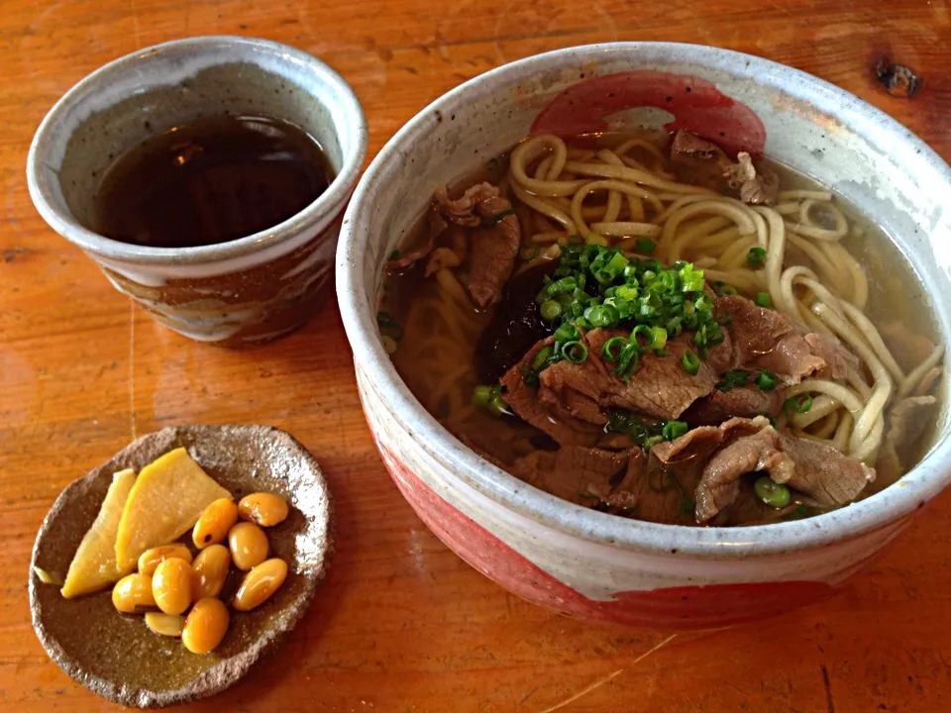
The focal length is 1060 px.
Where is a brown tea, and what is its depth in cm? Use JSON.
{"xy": [210, 182], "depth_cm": 30.4}
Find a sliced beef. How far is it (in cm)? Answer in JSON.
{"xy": [782, 467], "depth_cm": 22.3}
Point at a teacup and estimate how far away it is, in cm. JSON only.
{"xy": [172, 99], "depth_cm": 30.3}
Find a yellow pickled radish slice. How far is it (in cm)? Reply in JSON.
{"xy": [100, 544], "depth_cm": 25.2}
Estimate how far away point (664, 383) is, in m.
0.238
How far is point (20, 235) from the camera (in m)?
0.315
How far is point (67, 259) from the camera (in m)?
0.309
